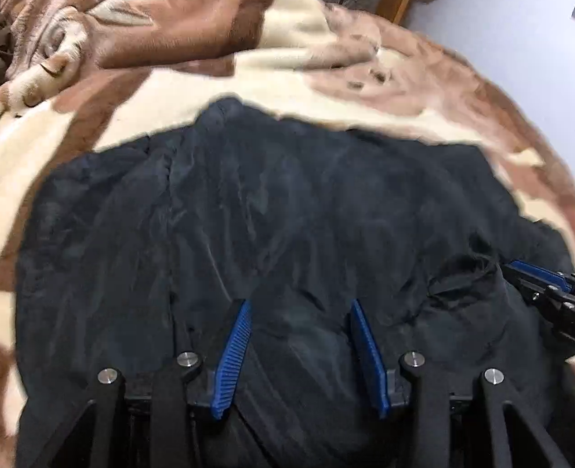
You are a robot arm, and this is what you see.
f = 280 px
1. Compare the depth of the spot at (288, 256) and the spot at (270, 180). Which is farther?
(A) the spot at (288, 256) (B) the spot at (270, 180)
B
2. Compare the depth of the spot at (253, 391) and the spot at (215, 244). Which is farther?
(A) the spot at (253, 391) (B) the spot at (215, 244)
B
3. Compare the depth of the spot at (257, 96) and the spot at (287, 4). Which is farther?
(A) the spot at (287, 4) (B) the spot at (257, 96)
A
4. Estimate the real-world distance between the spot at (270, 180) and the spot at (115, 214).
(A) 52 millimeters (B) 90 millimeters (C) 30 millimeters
B
